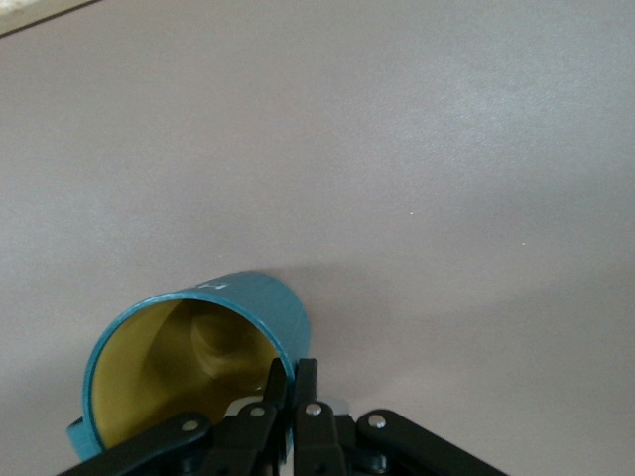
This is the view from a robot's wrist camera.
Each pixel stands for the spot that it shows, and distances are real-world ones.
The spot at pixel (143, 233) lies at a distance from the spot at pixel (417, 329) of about 17.4 cm.
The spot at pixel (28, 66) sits 23.1 cm from the camera.
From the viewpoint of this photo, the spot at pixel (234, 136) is 22.7 cm away.
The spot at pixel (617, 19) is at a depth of 21.6 cm.
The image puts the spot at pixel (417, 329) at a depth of 22.6 cm.
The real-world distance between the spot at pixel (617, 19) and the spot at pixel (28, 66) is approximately 34.6 cm.
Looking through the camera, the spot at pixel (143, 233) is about 23.2 cm away.
